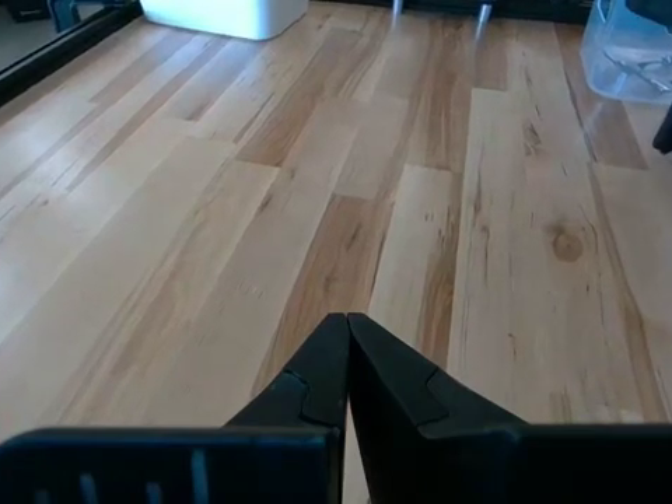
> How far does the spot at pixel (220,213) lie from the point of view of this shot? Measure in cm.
30.2 centimeters
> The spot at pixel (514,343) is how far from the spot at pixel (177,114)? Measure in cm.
32.6 centimeters
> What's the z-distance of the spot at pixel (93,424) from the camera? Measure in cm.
19.7 centimeters
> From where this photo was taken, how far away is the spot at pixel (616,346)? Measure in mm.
241 millimeters
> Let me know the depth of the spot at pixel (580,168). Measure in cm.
35.3 centimeters
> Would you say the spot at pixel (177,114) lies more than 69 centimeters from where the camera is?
nope
